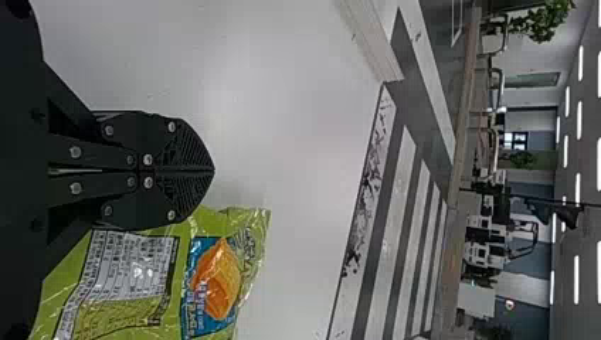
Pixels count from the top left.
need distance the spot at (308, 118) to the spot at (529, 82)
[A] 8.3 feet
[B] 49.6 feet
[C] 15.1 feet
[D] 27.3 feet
B
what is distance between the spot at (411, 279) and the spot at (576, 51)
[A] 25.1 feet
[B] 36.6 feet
B
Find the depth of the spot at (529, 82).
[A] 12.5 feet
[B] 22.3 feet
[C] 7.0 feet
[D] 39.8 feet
D
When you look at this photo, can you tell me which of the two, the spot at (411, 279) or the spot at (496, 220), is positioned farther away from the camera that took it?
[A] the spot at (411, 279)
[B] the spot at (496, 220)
B
